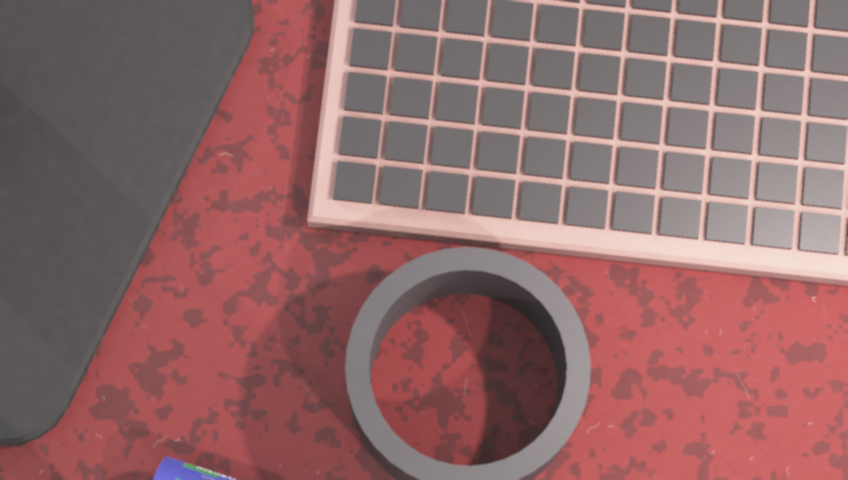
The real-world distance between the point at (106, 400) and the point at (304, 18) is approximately 0.18 meters.
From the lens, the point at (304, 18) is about 0.89 meters away.
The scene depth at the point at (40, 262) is 0.86 meters.
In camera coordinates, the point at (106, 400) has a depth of 0.85 meters.
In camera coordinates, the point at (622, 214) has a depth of 0.86 meters.
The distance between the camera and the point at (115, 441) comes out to 0.85 meters.
